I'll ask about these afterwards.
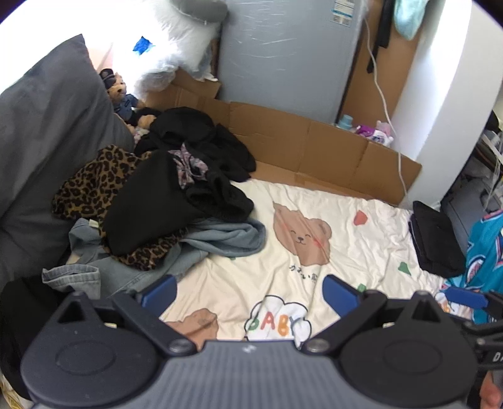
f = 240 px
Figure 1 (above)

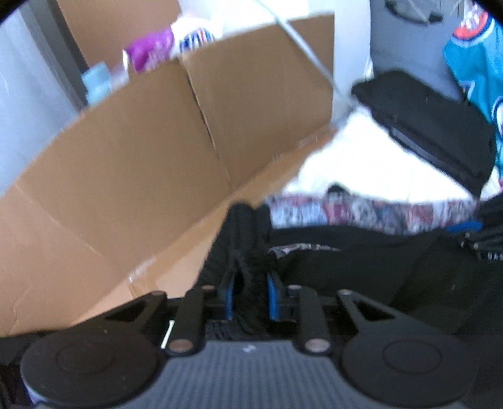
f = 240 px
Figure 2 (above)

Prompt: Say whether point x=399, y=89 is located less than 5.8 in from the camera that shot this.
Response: nope

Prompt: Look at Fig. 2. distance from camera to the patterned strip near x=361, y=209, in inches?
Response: 9.1 in

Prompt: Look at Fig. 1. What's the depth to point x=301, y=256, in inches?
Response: 22.9 in

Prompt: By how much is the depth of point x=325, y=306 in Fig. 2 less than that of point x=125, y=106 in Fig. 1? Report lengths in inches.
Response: 22.1 in

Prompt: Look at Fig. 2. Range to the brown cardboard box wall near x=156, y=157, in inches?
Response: 9.4 in

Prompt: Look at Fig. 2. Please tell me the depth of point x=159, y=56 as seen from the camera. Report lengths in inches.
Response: 7.8 in

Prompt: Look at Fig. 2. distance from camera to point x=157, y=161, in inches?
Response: 9.5 in

